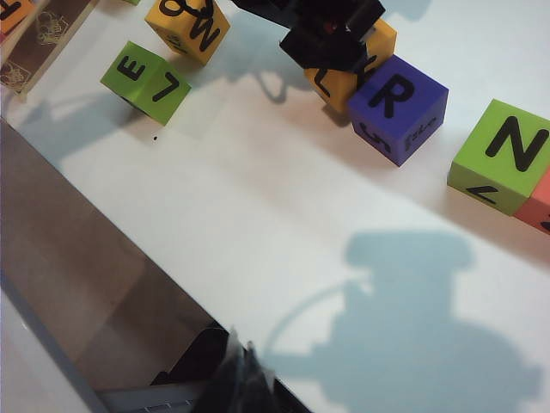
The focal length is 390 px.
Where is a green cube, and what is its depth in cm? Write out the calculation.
Pixel: (140, 77)
Edges: (132, 103), (163, 59)
Apparent span = √((163 − 132)² + (103 − 59)²) = 54 px
Actual span ≈ 5.0 cm
Distance = focal length × actual span ÷ apparent span = 390 × 5.0 ÷ 54 = 36.1 cm
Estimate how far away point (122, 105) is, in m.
0.43
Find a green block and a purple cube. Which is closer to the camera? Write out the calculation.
Green block: at (499, 167), depth ≈ 24.7 cm
Purple cube: at (398, 107), depth ≈ 27.9 cm
Comparison: 24.7 < 27.9
Closer: green block
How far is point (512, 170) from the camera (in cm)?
24.5
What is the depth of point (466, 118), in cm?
31.2
